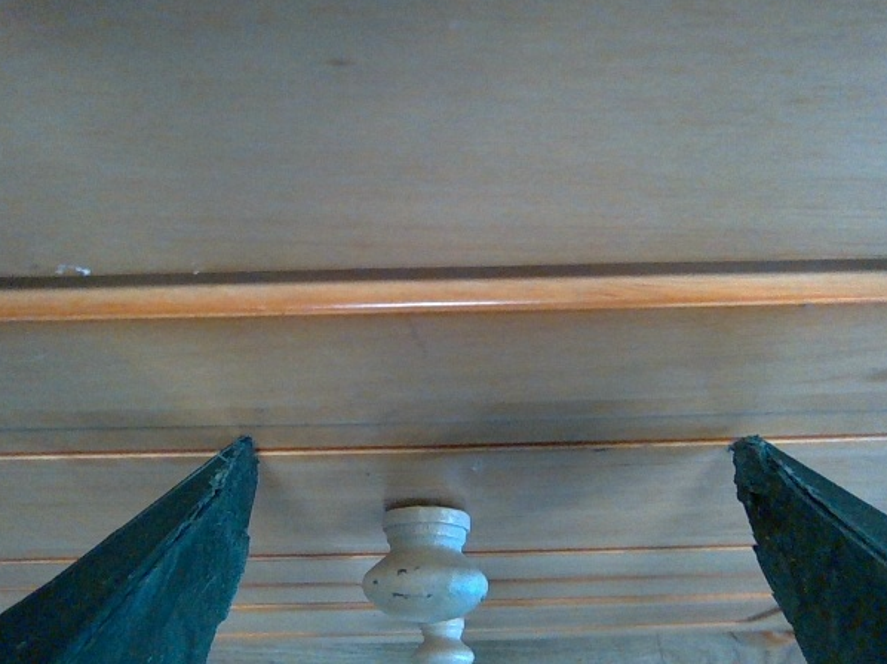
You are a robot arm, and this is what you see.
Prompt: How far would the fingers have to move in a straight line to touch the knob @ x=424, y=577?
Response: Around 1.2 inches.

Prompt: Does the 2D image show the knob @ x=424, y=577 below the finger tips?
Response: Yes.

